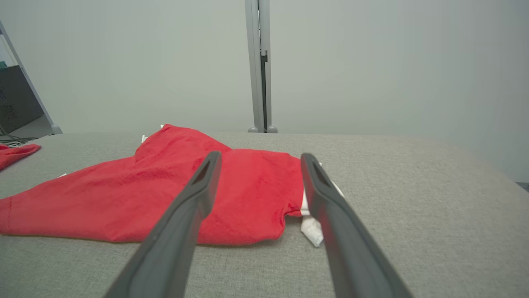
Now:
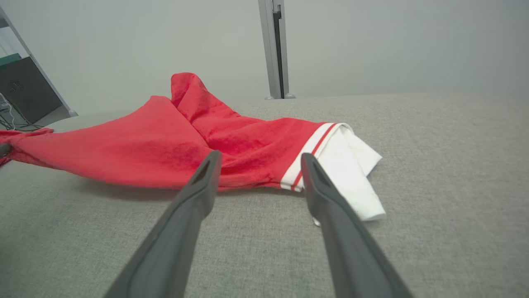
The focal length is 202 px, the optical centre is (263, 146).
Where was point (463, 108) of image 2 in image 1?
[411, 152]
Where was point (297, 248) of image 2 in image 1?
[263, 267]
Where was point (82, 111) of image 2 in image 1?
[66, 127]
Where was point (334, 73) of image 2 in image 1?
[312, 111]
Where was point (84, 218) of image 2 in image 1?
[73, 236]
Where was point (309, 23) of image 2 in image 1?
[291, 68]
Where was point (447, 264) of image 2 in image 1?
hidden
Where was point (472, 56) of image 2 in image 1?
[428, 105]
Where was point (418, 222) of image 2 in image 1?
hidden
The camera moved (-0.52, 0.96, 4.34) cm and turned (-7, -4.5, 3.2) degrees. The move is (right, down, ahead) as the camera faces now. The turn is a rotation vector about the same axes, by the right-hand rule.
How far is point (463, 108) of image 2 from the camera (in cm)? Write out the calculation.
In image 1: (411, 152)
Lens distortion: too large to triangulate
Depth by eye ≈ 28.2 cm
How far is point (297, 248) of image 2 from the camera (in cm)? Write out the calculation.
In image 1: (263, 267)
Lens distortion: small
Without the rotation = (263, 267) rotated by (7, 4.5, -3.2) degrees = (284, 235)
Parallax in x = 284 − 297 = -13 px
Pixels from centre = 284 − 263 = 21 px
Depth = (focal length × move right − pixels from centre × move ahead) / parallax = (202 × (-0.52) − 21 × 4.34) / (-13) = (-105.04 − 91.14) / (-13) = -196.18 / (-13) = 15.1 cm
